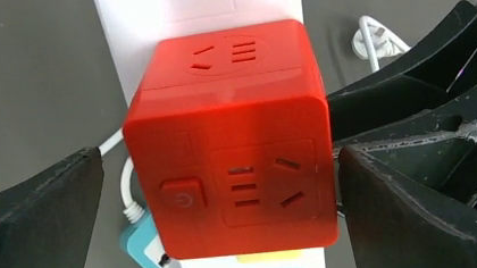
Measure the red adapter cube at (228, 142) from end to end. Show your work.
Physical span ≈ 7.6 cm
Opposite edges: (216, 32), (240, 253)
Span in the image = sqrt((240 - 216)^2 + (253 - 32)^2) = 222 px
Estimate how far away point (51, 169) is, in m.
0.121
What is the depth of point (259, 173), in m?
0.128
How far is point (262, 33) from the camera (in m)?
0.156
